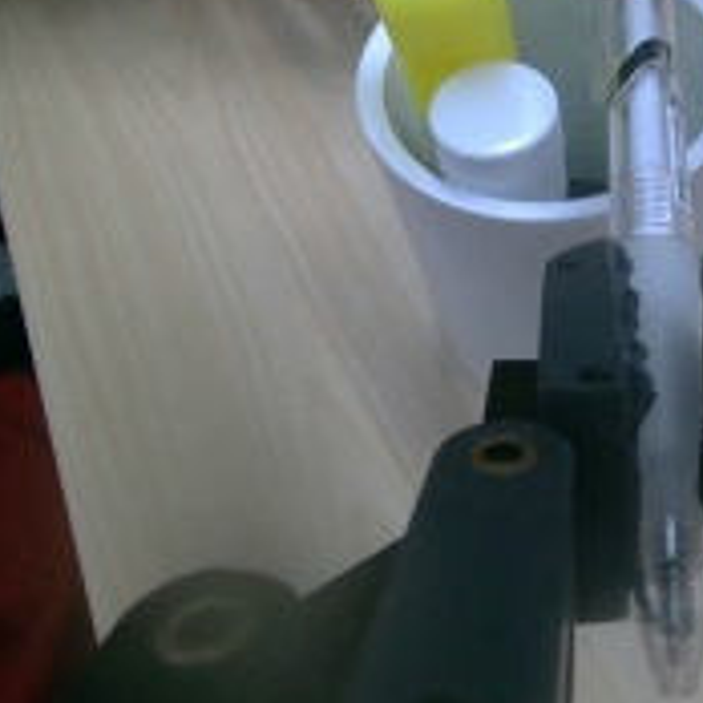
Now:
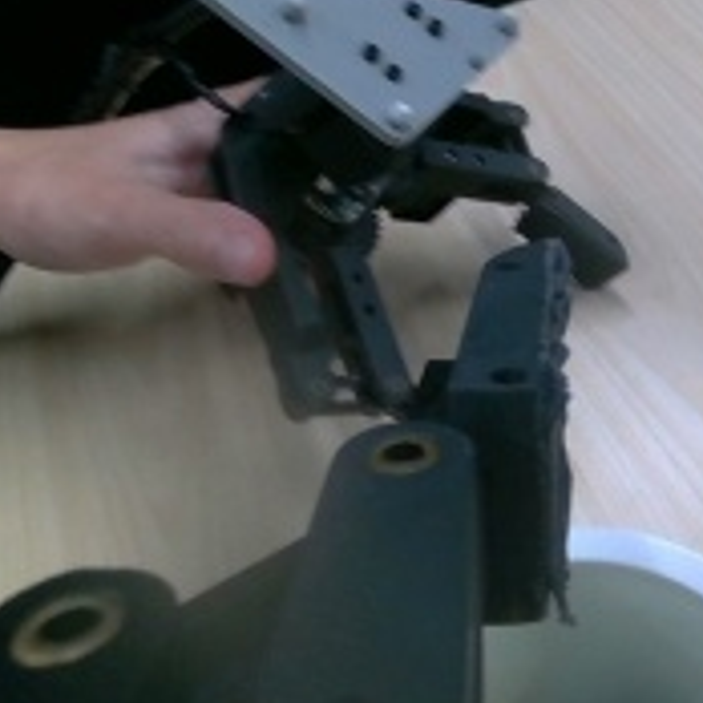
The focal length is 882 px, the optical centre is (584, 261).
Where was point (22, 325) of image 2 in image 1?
out of view
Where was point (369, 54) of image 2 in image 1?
out of view
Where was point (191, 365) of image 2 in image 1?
out of view
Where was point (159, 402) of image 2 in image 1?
[154, 7]
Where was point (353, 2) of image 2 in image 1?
out of view
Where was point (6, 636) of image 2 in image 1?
on the gripper
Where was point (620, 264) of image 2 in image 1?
out of view
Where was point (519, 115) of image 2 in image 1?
out of view
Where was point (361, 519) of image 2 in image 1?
on the gripper
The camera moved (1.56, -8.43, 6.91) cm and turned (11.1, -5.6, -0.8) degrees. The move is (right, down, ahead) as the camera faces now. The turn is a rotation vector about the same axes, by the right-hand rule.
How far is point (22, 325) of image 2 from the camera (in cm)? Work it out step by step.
Match in image 1: out of view, so can't triangulate
Depth ≈ 35.2 cm
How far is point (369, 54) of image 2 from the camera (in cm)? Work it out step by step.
Match in image 1: out of view, so can't triangulate
Depth ≈ 22.1 cm
